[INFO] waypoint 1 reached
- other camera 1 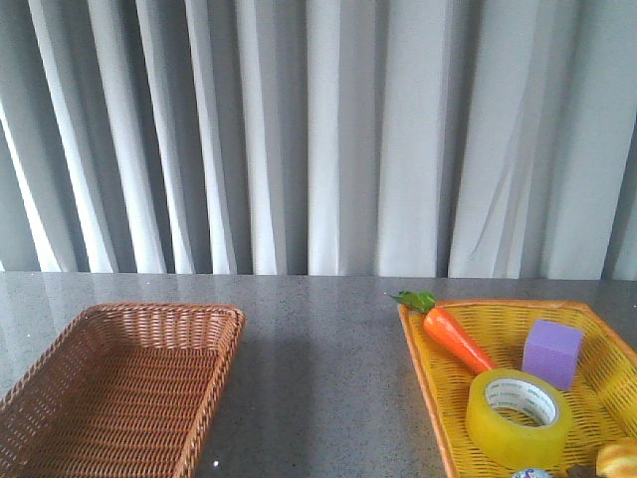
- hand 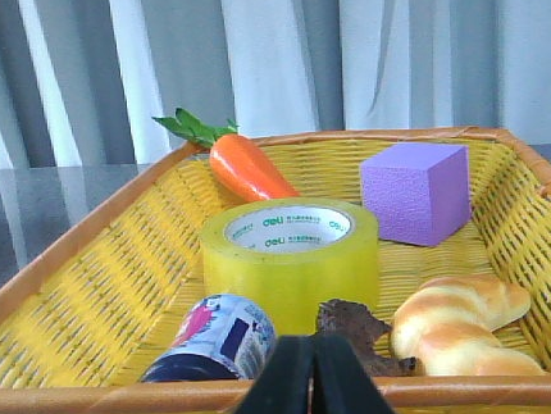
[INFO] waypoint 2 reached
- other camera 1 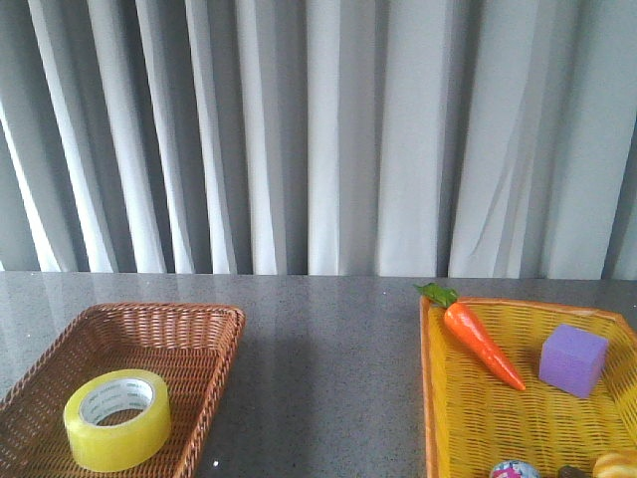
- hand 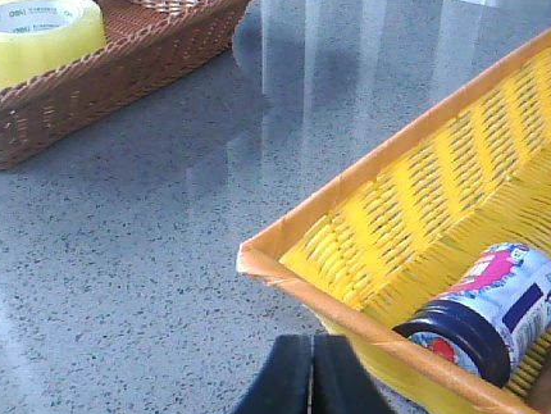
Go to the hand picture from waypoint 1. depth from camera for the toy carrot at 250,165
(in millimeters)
516
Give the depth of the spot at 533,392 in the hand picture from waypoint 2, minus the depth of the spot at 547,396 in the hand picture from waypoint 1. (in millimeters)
85
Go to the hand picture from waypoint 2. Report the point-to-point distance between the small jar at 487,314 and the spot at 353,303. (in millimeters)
82
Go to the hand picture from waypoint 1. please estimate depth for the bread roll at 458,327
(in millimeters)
274
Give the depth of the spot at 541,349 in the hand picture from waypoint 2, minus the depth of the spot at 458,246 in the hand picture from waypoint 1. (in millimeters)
-146
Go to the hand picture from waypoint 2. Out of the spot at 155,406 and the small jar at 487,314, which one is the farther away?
spot at 155,406
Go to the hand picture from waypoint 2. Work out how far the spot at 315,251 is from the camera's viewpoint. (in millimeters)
303
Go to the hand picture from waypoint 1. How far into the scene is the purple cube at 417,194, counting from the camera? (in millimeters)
448
